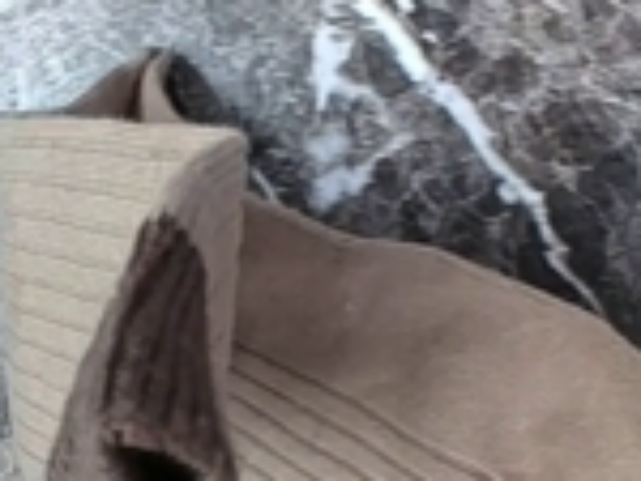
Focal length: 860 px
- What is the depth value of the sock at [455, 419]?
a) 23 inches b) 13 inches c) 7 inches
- c) 7 inches
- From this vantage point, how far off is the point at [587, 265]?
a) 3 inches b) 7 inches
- b) 7 inches
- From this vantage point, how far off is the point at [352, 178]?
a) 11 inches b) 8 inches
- b) 8 inches
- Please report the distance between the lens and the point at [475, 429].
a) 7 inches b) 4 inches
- a) 7 inches
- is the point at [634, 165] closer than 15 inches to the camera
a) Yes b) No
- a) Yes
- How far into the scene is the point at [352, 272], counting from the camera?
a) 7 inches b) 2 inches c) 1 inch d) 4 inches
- a) 7 inches
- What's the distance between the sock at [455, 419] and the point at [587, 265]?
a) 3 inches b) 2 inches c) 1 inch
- b) 2 inches
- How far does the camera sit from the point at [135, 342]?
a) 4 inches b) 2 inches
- a) 4 inches
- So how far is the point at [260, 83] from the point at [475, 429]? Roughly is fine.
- 4 inches
